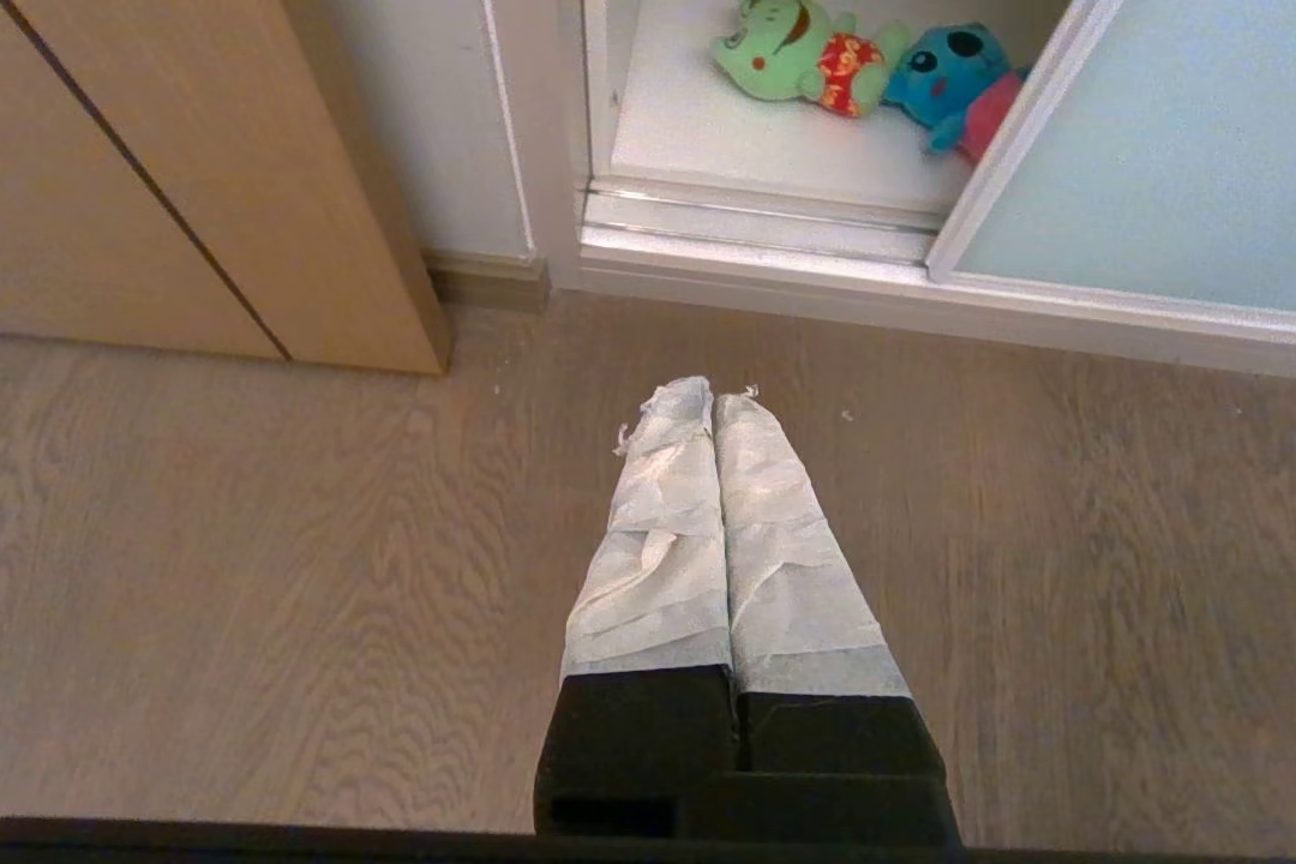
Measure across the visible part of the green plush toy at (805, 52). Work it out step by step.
Actual size ~ 17.8 cm
Endpoints: (727, 37), (890, 70)
Size in pixels = sqrt((890 - 727)**2 + (70 - 37)**2) = 166 px
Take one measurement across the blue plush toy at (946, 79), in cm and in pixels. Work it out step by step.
Actual size ~ 9.1 cm
Endpoints: (906, 51), (975, 100)
Size in pixels = sqrt((975 - 906)**2 + (100 - 51)**2) = 85 px
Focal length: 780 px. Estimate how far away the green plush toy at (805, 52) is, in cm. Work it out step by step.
Depth = focal length * actual size / size in pixels = 780 * 17.8 / 166 = 83.6 cm
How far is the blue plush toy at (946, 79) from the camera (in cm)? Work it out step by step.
Depth = focal length * actual size / size in pixels = 780 * 9.1 / 85 = 83.5 cm
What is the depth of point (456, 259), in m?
0.815
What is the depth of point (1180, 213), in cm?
67.6
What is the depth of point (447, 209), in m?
0.751
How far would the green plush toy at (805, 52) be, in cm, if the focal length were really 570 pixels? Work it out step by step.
Depth = focal length * actual size / size in pixels = 570 * 17.8 / 166 = 61.1 cm
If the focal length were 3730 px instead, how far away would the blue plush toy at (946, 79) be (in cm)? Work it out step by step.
Depth = focal length * actual size / size in pixels = 3730 * 9.1 / 85 = 399.3 cm
